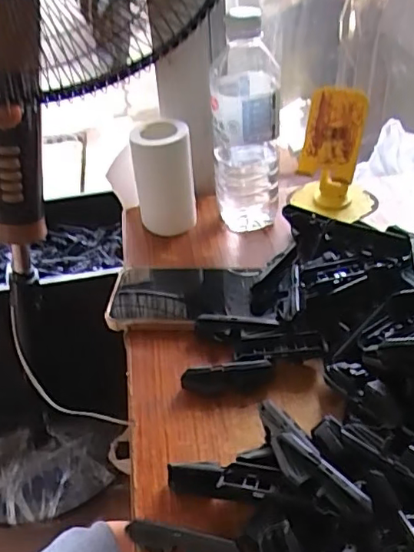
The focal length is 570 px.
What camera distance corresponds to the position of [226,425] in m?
0.423

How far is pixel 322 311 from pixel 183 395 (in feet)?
0.444

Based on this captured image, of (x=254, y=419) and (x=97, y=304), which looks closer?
(x=254, y=419)

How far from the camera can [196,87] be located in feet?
2.340

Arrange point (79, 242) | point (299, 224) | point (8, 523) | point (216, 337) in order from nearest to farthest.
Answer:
point (216, 337), point (299, 224), point (8, 523), point (79, 242)

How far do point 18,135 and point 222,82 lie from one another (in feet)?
0.783

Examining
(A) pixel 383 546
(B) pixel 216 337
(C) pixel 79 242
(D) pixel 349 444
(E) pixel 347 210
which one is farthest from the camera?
(C) pixel 79 242

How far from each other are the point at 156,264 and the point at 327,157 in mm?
210

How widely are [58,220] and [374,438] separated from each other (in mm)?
1116

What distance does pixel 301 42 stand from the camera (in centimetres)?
70.5

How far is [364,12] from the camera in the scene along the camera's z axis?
2118 millimetres

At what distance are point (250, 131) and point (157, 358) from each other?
237mm

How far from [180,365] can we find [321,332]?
0.395ft

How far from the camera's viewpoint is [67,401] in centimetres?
102.6

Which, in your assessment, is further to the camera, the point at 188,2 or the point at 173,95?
the point at 173,95

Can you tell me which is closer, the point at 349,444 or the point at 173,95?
the point at 349,444

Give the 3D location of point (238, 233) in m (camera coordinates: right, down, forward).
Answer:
(0.035, -0.047, 0.628)

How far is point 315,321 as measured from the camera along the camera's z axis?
18.50 inches

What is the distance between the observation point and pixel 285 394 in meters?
0.442

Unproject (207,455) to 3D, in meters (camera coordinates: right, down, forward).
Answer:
(0.000, 0.129, 0.402)

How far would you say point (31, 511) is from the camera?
966 millimetres

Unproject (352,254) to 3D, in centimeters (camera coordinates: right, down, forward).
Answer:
(13.1, -1.9, 51.4)

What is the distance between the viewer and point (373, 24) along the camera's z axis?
2.093 m
